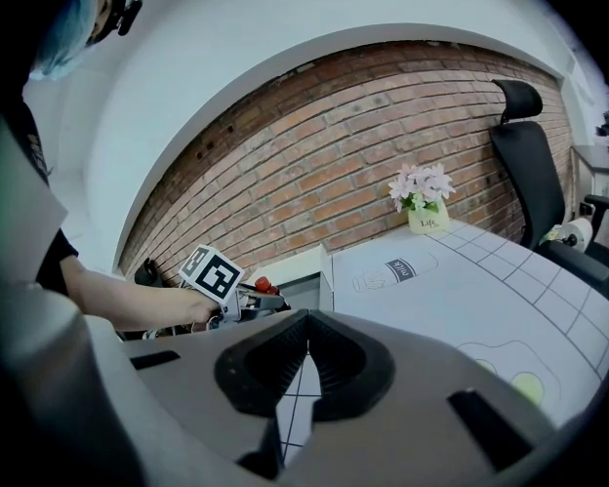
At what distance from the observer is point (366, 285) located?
311 millimetres

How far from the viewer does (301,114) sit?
41.7 centimetres

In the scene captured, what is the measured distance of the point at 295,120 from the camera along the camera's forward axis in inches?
16.86

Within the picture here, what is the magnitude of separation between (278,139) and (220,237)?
1.647 ft

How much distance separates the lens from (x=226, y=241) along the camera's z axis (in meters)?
0.647

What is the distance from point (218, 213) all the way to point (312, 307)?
0.575 meters

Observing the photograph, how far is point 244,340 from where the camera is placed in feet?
0.214

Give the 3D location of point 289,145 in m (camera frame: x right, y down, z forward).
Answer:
(-0.055, -0.346, 0.464)

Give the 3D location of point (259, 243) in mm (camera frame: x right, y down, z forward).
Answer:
(-194, 0, 615)

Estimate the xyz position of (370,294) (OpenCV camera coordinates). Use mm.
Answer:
(136, 106, 282)

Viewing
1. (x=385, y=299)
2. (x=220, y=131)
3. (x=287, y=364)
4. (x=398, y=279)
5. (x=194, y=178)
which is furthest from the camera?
(x=194, y=178)

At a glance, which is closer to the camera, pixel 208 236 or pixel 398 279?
pixel 398 279

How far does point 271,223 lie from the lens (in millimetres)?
574

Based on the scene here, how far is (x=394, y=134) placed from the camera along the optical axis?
0.382 metres

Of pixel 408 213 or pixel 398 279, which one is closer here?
pixel 398 279

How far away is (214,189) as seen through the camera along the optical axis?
1.880 feet

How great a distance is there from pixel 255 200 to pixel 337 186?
12.53 inches

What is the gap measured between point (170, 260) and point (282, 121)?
106.9cm

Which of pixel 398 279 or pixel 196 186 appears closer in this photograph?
pixel 398 279

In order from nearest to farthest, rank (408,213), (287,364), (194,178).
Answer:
1. (287,364)
2. (408,213)
3. (194,178)

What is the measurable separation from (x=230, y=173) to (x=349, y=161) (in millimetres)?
465

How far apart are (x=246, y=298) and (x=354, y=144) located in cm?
53.8

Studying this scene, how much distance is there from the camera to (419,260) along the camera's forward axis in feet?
0.952
